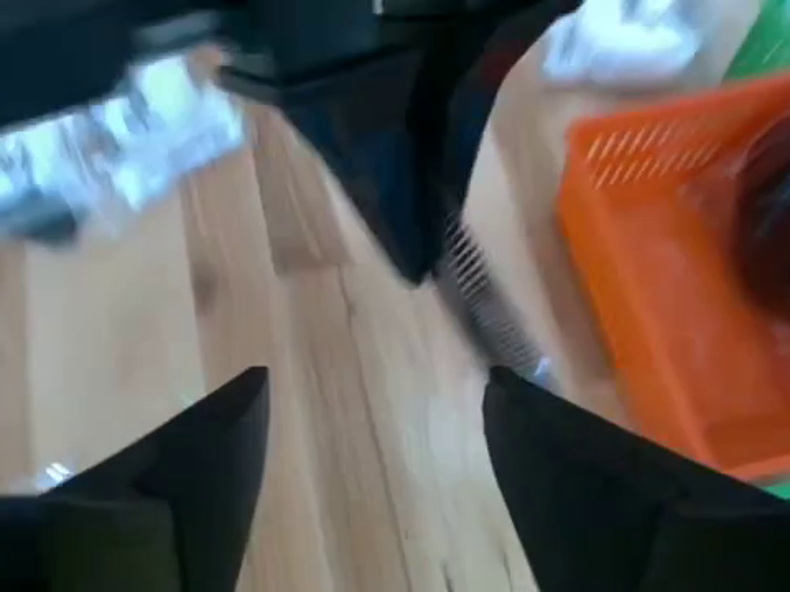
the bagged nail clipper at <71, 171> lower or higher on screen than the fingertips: higher
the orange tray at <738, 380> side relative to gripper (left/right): right
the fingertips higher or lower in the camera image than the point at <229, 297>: lower
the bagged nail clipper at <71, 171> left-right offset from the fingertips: left: 0.148 metres
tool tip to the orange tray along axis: 0.122 metres
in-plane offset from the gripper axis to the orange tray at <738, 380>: right: 0.182 metres and down: 0.067 metres
